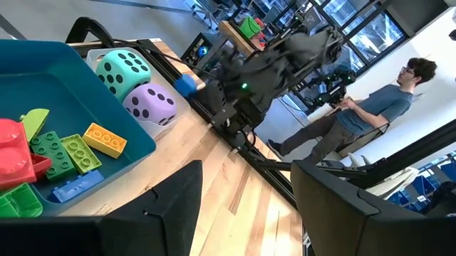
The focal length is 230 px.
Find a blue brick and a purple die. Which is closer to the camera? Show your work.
Blue brick: at (73, 188), depth ≈ 29.9 cm
Purple die: at (149, 102), depth ≈ 44.7 cm
Comparison: 29.9 < 44.7
Closer: blue brick
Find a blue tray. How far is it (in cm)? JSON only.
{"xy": [50, 81], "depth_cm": 41.5}
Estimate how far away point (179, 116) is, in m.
0.495
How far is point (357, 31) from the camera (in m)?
4.136
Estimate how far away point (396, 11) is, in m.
3.817
